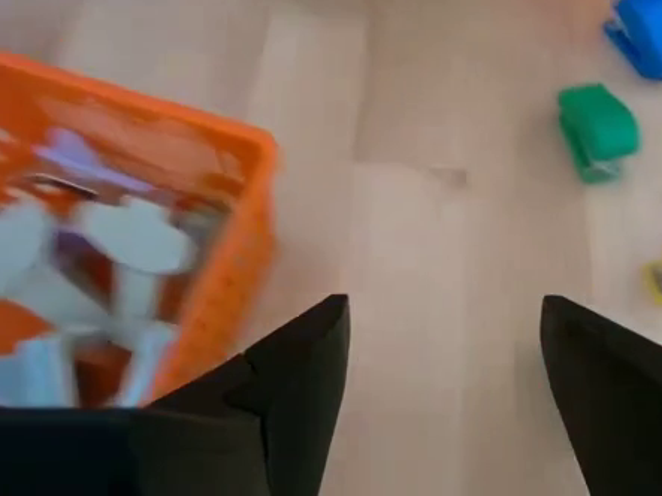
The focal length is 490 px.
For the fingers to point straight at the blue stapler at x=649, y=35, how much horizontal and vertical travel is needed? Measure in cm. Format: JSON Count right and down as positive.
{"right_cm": 9.4, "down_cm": -6.4}
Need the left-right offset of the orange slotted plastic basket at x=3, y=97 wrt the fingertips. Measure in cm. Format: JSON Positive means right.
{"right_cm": -14.3}
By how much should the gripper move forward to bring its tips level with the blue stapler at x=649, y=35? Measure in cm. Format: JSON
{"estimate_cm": 12.0}
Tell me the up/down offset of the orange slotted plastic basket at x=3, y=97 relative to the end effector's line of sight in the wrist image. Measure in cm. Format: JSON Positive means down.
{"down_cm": -4.3}
